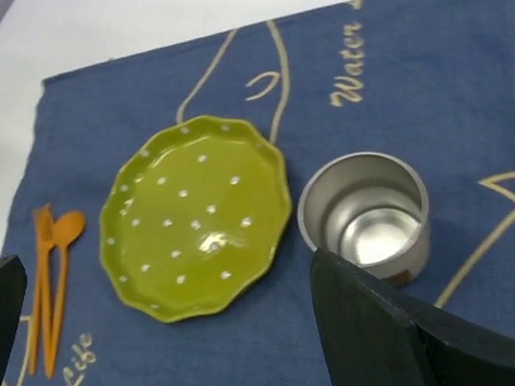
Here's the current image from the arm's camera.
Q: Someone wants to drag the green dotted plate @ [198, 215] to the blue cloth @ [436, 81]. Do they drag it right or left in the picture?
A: right
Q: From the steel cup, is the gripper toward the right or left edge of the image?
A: left
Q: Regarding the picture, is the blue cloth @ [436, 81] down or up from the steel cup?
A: up
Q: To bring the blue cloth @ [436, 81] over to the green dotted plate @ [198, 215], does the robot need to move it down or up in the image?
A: down
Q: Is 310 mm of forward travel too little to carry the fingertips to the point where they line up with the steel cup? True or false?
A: false
